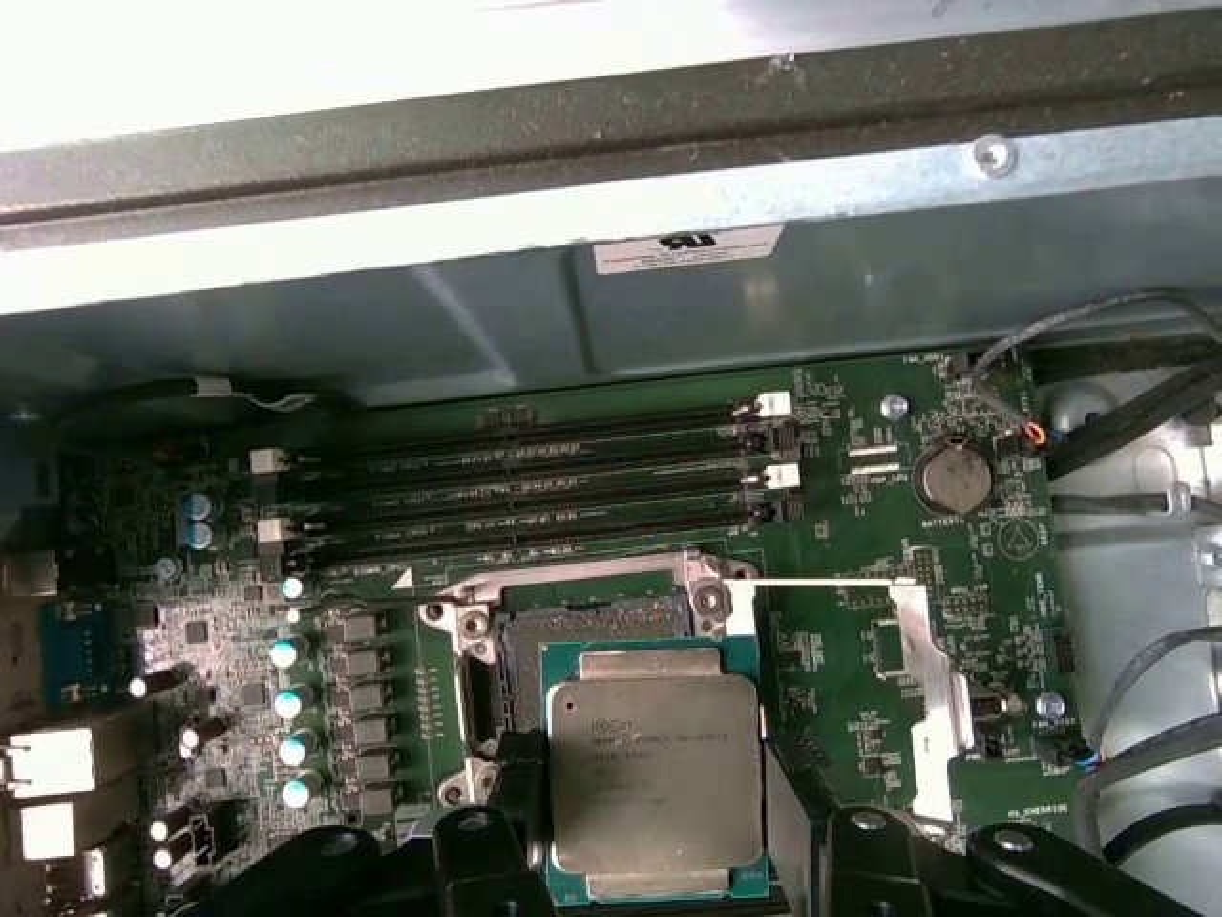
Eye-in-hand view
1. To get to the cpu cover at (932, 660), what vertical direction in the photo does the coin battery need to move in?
down
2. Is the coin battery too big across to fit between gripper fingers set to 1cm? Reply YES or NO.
YES
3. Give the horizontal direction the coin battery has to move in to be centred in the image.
left
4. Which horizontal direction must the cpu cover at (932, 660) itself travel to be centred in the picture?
left
